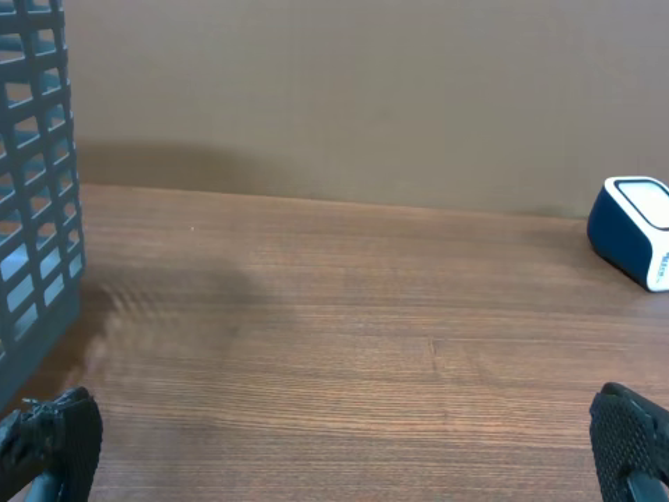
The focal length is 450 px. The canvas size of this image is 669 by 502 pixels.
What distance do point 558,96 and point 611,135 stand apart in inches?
3.69

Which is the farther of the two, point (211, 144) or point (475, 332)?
point (211, 144)

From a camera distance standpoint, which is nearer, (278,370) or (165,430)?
(165,430)

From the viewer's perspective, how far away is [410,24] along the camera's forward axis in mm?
521

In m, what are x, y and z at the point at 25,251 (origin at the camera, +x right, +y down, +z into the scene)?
(-0.194, 0.000, 0.292)

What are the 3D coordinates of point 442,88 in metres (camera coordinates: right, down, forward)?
(0.134, -0.202, 0.555)

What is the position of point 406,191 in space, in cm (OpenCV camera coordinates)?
(10.0, -8.2, 62.7)

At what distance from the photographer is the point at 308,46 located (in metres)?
0.541

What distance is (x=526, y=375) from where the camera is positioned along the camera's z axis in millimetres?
350

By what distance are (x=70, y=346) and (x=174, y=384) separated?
0.315ft

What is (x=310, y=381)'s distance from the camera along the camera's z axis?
335 mm

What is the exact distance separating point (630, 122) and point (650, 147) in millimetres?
49

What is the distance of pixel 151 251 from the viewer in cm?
48.5

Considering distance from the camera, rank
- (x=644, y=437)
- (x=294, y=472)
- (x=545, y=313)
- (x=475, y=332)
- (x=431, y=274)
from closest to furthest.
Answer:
(x=644, y=437) < (x=294, y=472) < (x=475, y=332) < (x=545, y=313) < (x=431, y=274)

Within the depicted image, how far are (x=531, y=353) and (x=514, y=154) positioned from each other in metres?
0.315

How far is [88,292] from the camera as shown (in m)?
0.418

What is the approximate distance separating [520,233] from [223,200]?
0.392m

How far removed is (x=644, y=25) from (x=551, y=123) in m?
0.142

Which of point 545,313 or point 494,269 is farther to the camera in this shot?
point 494,269

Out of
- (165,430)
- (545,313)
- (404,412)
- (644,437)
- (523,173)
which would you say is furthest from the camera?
(523,173)

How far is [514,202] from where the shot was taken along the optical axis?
626 mm

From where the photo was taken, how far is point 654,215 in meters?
0.468

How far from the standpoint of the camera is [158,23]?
1.767 ft
